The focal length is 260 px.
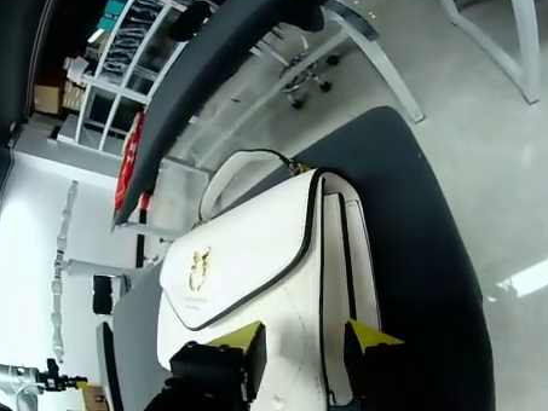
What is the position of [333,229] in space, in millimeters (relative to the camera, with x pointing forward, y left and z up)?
(146, -34, -14)

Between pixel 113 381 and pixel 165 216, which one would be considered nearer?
pixel 113 381

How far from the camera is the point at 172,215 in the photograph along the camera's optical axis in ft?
9.00

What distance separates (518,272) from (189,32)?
6.101ft

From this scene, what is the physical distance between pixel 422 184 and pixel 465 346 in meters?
0.10

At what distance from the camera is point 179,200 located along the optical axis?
8.758ft

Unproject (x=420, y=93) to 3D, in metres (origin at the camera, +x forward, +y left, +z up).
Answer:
(0.919, -0.624, 0.514)

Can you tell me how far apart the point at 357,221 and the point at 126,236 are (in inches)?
151.75

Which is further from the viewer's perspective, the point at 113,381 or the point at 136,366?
the point at 113,381

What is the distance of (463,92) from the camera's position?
763mm

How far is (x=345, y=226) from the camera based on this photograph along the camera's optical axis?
150 millimetres

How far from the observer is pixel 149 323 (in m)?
0.43

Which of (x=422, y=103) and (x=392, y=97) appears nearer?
(x=422, y=103)

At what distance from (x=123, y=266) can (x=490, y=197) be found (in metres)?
3.81

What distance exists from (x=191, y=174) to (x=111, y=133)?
220.9cm

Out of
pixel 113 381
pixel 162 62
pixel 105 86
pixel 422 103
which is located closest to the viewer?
pixel 422 103

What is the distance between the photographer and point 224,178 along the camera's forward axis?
1.126ft

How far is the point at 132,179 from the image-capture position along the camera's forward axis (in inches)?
40.18

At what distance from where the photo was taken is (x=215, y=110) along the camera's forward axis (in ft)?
8.52

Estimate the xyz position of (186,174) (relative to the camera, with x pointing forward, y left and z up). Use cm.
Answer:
(268.9, 95.8, 34.7)

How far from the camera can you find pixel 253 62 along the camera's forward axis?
227.4 centimetres

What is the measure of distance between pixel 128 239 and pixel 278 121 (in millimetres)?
2883

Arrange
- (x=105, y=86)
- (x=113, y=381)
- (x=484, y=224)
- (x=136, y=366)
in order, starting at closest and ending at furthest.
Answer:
(x=136, y=366) < (x=484, y=224) < (x=113, y=381) < (x=105, y=86)
